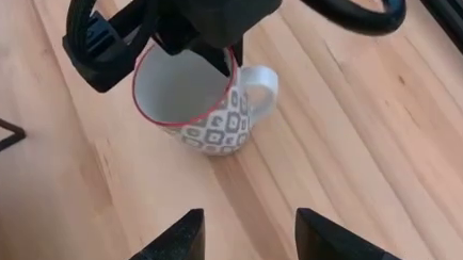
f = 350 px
From the wrist camera, does the patterned mug seen at (192,100) show up left or right of the gripper? Answer: For the patterned mug seen at (192,100), it's left.
Determine the left-right offset of the handle seen at (258,76) from the fingertips. In mm, please. A rough figure will do. Answer: Looks like 18 mm right.
Do the fingers need to come up or go down in the wrist cam's view to aim at the handle seen at (258,76)? Answer: Nudge it up.
Along the gripper's forward direction, how far do the fingertips have left to the handle seen at (258,76)? In mm, please. A rough figure will do. Answer: 191 mm along the approach axis.
how far in front of the tool tip is the patterned mug seen at (192,100), along the approach
In mm, please. A rough figure will do. Answer: 196 mm ahead.
